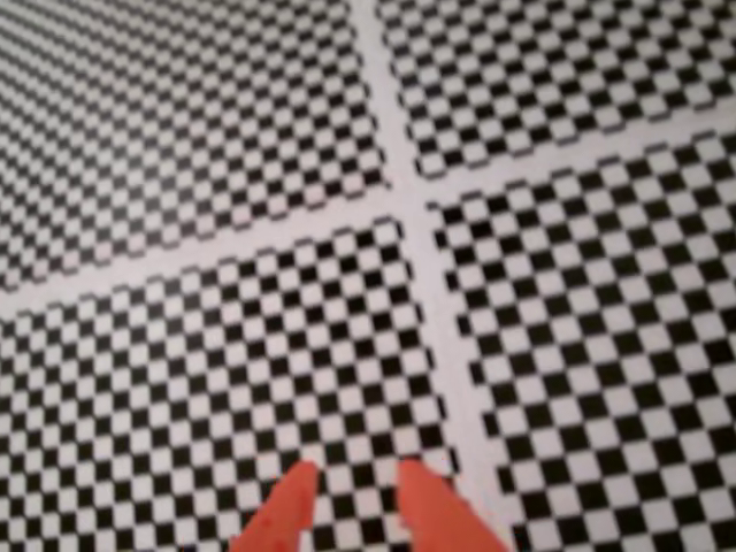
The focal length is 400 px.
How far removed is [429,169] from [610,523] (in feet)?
0.337

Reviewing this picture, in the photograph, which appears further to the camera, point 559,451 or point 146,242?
point 146,242

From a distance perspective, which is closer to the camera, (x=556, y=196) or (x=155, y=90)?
(x=556, y=196)

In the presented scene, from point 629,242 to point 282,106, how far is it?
115mm

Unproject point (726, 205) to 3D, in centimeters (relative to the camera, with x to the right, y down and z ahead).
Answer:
(9.6, -2.0, 10.5)

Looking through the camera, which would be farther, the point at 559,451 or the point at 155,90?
the point at 155,90

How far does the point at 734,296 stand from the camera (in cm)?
9.9

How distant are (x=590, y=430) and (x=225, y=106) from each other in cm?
15.0

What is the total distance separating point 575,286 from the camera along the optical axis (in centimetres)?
10.8

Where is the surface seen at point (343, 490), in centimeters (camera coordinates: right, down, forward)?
(-0.6, 5.5, 10.6)

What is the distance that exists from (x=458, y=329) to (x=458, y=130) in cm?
6.1

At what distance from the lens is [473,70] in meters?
0.126

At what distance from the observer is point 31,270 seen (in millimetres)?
140

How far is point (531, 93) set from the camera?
121 millimetres

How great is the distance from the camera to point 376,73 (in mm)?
132

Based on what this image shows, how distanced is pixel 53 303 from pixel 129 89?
8.3 centimetres

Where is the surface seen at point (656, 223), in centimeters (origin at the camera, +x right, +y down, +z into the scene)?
(7.8, -1.6, 10.8)

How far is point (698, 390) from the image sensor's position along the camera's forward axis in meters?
0.096

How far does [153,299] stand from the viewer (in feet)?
0.426

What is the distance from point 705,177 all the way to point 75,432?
0.198 m

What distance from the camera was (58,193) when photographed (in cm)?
14.5
